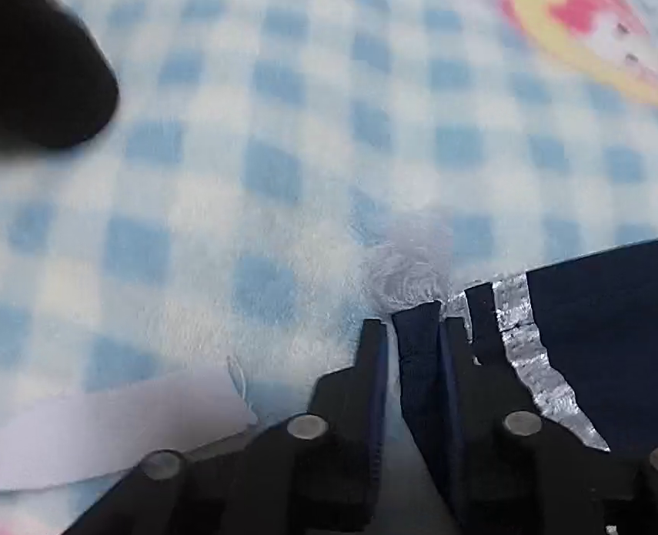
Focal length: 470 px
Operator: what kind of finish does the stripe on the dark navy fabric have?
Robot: shiny, crinkled silver
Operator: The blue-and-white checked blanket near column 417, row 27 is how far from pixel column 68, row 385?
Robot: That's roughly 149 mm.
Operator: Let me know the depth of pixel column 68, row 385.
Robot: 80 mm from the camera.
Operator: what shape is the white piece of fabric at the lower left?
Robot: a long flat strip
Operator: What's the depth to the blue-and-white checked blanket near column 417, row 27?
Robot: Close to 147 mm.
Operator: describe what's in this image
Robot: A black gripper has its jaws around the edge of a dark navy fabric with silver stripes, over a soft blue-and-white checked cloth with a white fabric strip lying to the left.
